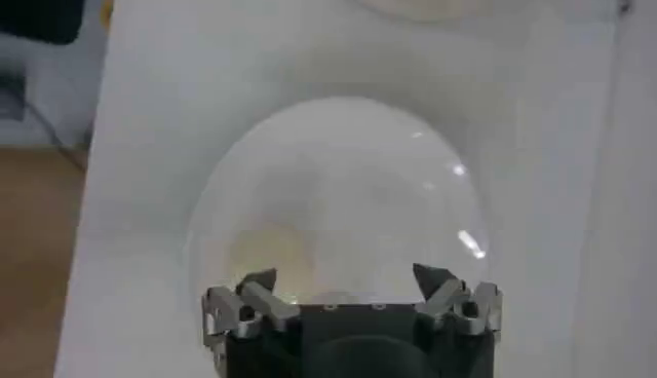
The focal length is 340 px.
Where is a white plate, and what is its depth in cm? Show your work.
Location: (339, 201)
Opposite edges: (200, 199), (474, 199)
Span in pixels = 474 - 200 = 274 px
Actual span ~ 28.2 cm
Depth = focal length * actual span / span in pixels = 340 * 28.2 / 274 = 35.0 cm
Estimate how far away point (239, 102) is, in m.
0.315
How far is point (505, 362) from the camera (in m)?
0.418
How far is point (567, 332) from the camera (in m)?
0.447
